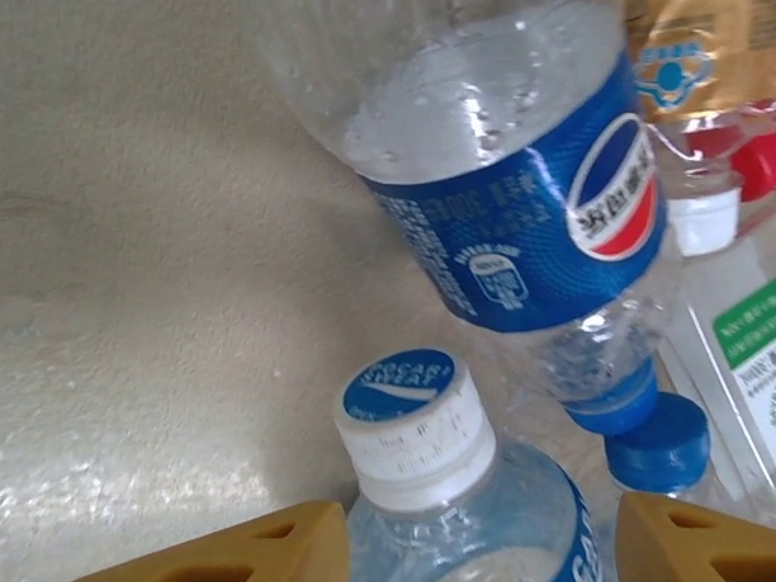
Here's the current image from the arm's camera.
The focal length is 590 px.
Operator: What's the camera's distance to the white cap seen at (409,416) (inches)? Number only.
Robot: 4.4
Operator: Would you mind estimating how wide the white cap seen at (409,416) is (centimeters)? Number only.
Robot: 2.8
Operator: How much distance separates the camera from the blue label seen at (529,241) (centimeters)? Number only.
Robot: 10.3
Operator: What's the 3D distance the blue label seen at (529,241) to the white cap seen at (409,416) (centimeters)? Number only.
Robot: 4.0
